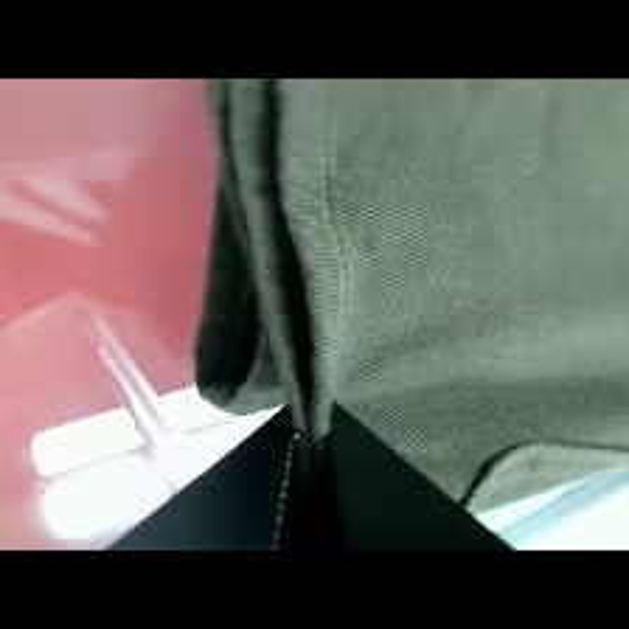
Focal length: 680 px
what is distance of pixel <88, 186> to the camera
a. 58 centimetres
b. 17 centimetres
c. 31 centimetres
b

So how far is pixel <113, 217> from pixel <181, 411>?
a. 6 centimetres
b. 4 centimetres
a

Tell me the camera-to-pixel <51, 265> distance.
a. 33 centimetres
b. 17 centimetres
b

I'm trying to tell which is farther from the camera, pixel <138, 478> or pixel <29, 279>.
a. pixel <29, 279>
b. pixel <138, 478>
b

